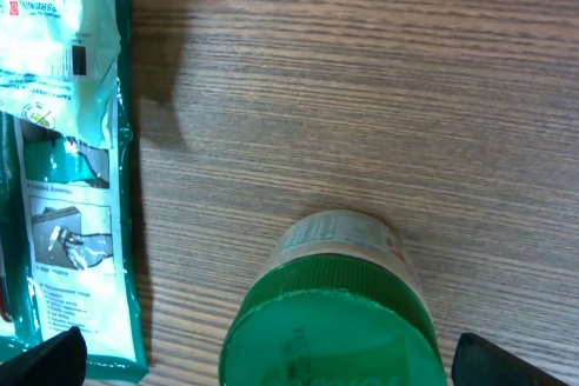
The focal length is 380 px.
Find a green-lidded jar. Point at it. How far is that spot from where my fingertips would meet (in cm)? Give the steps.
Where the fingertips would meet: at (268, 351), depth ≈ 9.5 cm
Green-lidded jar: at (332, 357), depth ≈ 10.4 cm
Forward = object depth − fingertip depth = 10.4 − 9.5 = 0.9 cm
Right of the fingertips ≈ 1.7 cm
Down from the fingertips ≈ 0.5 cm
Total distance = √(forward² + right² + down²) = √(0.9² + 1.7² + 0.5²) = 2.0 cm
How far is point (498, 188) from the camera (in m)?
0.161
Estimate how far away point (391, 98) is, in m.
0.161
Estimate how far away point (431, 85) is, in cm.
15.7
